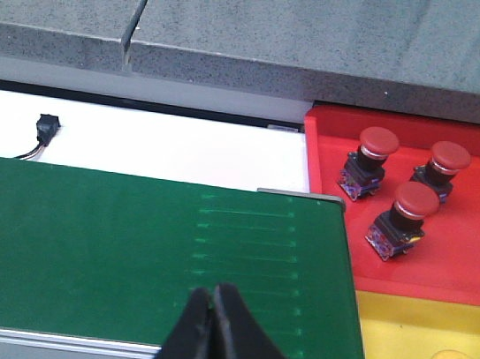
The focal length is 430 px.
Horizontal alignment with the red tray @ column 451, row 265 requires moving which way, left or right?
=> right
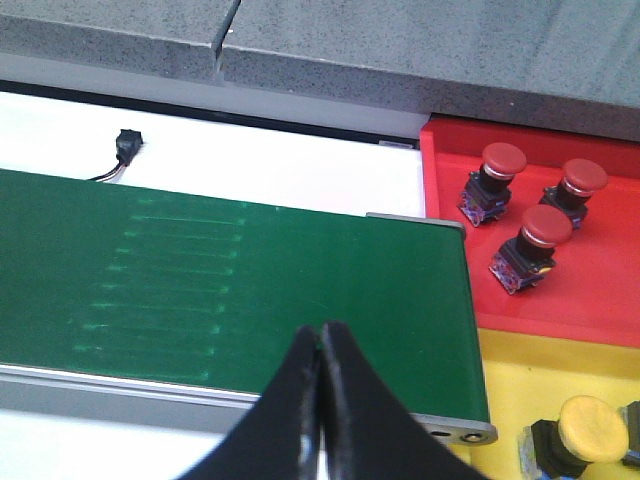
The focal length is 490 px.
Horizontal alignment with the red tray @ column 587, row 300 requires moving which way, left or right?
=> right
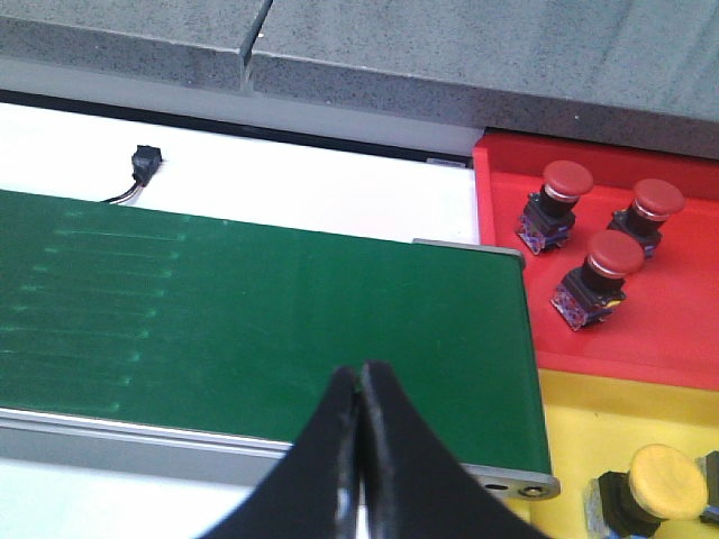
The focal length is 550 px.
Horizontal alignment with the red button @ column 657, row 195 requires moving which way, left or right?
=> right
